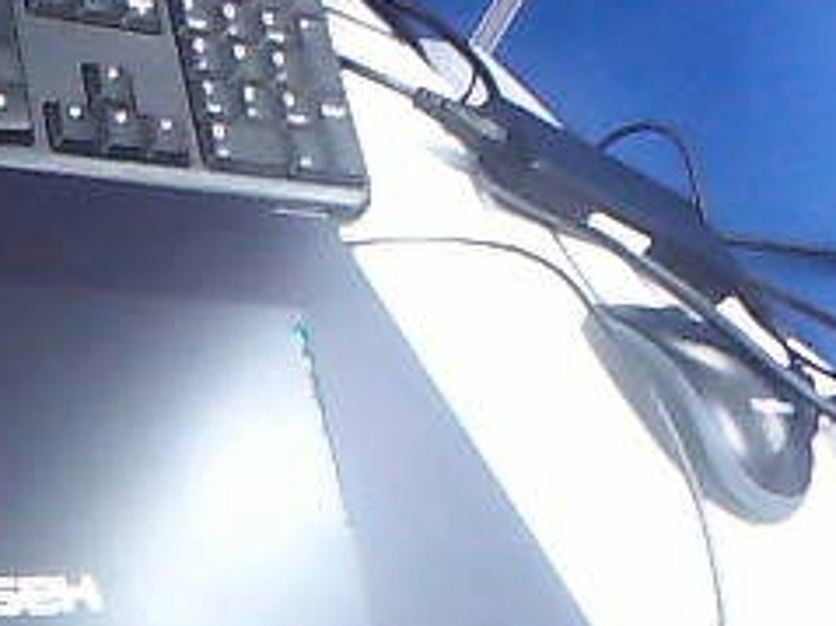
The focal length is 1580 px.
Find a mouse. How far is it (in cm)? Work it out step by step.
Position in the image: (708, 403)
Edges: (589, 319), (807, 488)
Size in pixels = √((807 - 589)² + (488 - 319)²) = 276 px
True size ≈ 10.2 cm
Distance from the camera = focal length · true size / size in pixels = 1580 · 10.2 / 276 = 58.4 cm
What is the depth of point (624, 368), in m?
0.600
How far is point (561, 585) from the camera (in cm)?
45.0
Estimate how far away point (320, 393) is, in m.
0.474
